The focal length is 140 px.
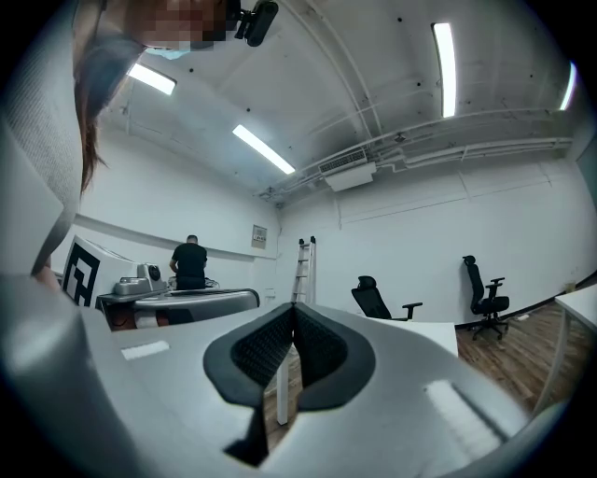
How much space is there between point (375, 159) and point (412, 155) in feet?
2.098

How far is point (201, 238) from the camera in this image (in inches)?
91.03

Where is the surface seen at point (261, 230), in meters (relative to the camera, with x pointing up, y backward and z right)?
(0.099, -3.398, -0.837)

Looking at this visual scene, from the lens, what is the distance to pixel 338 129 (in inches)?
80.30

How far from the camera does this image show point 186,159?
2192 millimetres

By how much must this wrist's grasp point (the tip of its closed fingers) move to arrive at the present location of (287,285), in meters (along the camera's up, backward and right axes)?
(-1.135, -3.064, -0.181)

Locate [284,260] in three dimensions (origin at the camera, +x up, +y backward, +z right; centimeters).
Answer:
(-66.3, -344.7, -29.3)

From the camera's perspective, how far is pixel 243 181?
314.7cm

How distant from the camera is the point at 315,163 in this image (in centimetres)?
226.8

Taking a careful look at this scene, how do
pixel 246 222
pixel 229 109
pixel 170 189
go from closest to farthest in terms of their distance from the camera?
pixel 229 109, pixel 170 189, pixel 246 222

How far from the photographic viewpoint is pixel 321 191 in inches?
130.84

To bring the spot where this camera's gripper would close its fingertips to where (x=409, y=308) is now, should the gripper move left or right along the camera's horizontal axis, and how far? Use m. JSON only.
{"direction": "right", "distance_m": 1.246}

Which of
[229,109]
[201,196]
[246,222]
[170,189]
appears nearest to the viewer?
[229,109]

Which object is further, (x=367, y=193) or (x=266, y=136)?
(x=367, y=193)

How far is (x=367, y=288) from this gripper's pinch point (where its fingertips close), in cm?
178.0

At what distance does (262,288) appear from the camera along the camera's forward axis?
3.143 meters

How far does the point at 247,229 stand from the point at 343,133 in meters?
2.727

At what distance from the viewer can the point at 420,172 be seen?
201.3 centimetres

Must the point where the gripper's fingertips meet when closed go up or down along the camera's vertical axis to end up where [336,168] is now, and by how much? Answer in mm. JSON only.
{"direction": "up", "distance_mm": 1199}

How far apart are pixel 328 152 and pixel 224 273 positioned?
315.7cm

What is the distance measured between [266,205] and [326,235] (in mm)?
1774

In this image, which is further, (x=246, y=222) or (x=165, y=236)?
(x=246, y=222)

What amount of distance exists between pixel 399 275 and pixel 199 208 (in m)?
3.719

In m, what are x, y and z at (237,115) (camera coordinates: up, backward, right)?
(1.876, -1.744, -0.921)

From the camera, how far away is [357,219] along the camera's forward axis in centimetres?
262.8

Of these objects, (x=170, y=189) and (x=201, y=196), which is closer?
(x=170, y=189)

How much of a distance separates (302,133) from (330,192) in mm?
1455
